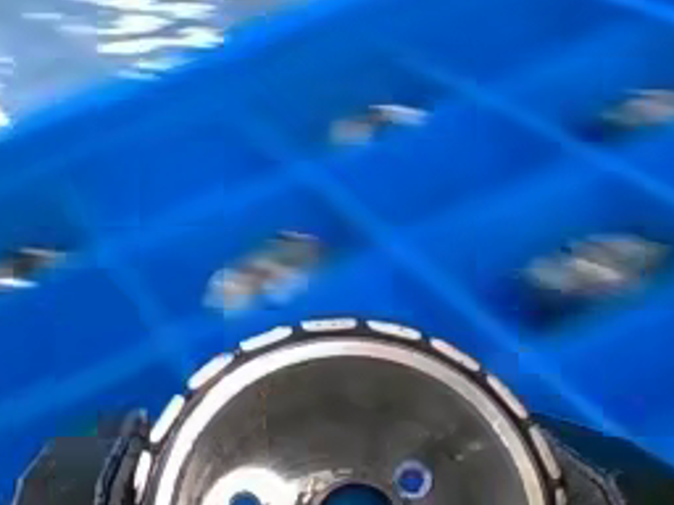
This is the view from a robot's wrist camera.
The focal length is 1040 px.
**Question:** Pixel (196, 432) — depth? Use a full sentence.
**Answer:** Seen from the camera, pixel (196, 432) lies at a depth of 0.084m.

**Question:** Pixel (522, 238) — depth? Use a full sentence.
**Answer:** Seen from the camera, pixel (522, 238) lies at a depth of 0.239m.

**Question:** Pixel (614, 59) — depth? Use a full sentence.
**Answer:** Seen from the camera, pixel (614, 59) lies at a depth of 0.296m.

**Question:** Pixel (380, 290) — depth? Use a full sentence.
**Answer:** Seen from the camera, pixel (380, 290) lies at a depth of 0.228m.

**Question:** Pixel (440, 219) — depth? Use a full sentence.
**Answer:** Seen from the camera, pixel (440, 219) lies at a depth of 0.246m.

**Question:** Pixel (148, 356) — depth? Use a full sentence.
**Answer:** Seen from the camera, pixel (148, 356) lies at a depth of 0.218m.

